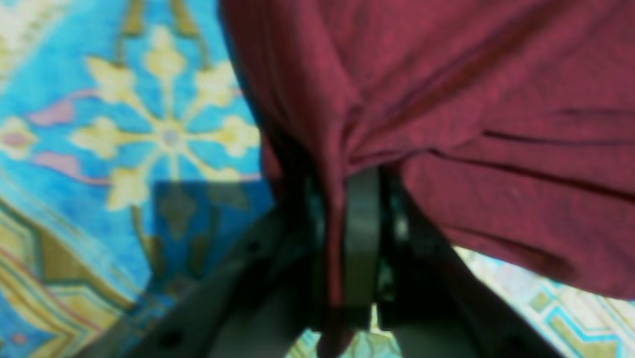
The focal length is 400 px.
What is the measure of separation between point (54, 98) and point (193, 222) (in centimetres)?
5.6

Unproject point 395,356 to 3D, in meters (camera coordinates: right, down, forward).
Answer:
(0.028, 0.065, 0.141)

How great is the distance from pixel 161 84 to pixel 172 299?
0.229 feet

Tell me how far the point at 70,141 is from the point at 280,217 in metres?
0.08

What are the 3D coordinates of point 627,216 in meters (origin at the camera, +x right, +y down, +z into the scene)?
(0.112, 0.013, 0.135)

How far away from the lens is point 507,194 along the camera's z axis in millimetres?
131

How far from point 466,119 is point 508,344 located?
81mm

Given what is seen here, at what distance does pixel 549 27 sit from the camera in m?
0.13

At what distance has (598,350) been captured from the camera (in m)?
0.14

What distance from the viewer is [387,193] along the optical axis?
100 millimetres

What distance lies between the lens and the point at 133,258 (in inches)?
5.38

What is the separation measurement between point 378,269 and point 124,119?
0.304ft

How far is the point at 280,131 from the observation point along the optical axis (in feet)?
0.42

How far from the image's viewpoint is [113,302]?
0.14 meters

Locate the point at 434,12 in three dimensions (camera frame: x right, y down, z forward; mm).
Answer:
(36, -50, 124)

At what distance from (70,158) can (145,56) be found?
0.04 metres

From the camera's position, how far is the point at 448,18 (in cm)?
12.5

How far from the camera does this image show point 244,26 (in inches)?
4.98
